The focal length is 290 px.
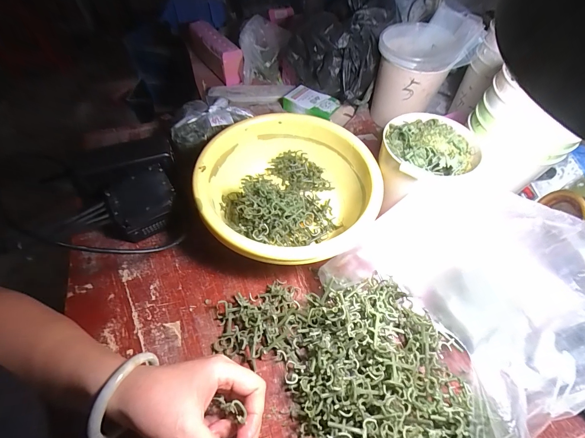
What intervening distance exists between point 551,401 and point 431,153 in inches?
10.13

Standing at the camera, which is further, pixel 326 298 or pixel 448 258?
pixel 448 258

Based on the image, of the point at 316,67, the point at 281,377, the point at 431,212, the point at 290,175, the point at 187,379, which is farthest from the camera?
the point at 316,67

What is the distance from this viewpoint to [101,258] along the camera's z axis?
1.235 ft

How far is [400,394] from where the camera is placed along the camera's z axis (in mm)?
269

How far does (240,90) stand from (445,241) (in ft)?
1.59

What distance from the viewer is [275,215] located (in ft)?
1.13

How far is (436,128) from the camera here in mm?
342

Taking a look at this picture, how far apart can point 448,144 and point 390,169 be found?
0.07 metres

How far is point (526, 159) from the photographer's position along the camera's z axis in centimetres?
33.2

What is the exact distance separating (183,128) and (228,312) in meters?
0.28

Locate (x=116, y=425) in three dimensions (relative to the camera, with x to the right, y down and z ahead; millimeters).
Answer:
(-152, 178, 247)

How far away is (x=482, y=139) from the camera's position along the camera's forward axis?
34.3 centimetres

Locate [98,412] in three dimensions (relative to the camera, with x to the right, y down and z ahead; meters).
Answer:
(-0.148, 0.148, 0.219)

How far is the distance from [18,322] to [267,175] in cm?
32.6

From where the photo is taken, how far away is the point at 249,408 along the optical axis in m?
0.25

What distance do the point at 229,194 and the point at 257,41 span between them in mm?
367

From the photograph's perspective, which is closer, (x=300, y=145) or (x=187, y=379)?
(x=187, y=379)

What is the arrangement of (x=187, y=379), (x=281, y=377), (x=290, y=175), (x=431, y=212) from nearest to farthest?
(x=187, y=379)
(x=281, y=377)
(x=431, y=212)
(x=290, y=175)

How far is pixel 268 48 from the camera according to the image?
23.01 inches

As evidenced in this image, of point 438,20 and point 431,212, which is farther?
point 438,20

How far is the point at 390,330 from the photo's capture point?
0.975ft

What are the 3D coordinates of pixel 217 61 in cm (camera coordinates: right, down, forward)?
(-16.0, -33.8, 61.2)
